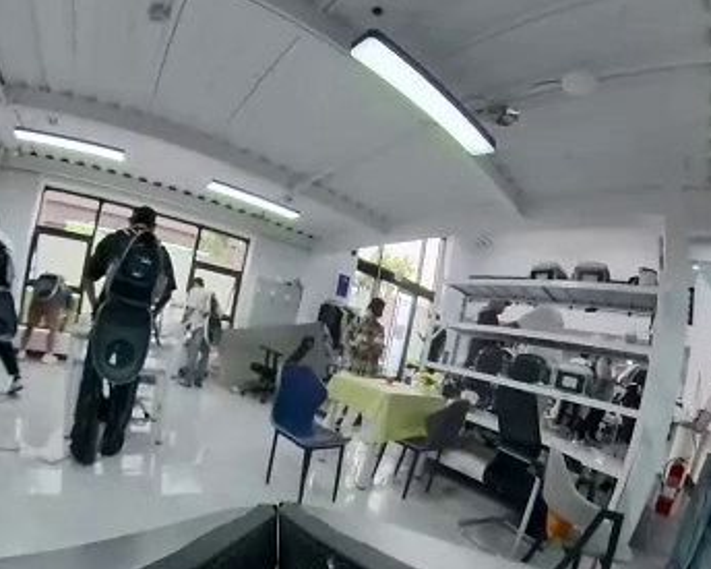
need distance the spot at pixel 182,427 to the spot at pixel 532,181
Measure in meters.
~3.94 m.
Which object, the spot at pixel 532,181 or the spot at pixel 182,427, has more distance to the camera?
The spot at pixel 532,181.
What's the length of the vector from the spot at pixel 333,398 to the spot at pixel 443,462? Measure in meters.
~1.23 m.
